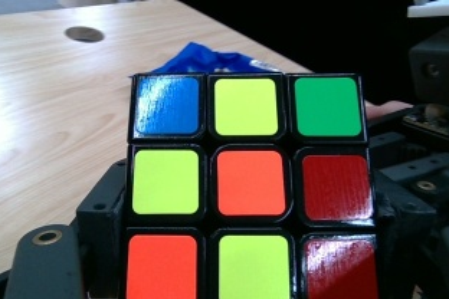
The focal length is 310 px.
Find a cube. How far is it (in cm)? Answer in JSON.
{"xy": [249, 194], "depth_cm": 7.5}
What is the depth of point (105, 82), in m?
0.342
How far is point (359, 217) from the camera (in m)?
0.073
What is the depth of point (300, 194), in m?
0.074
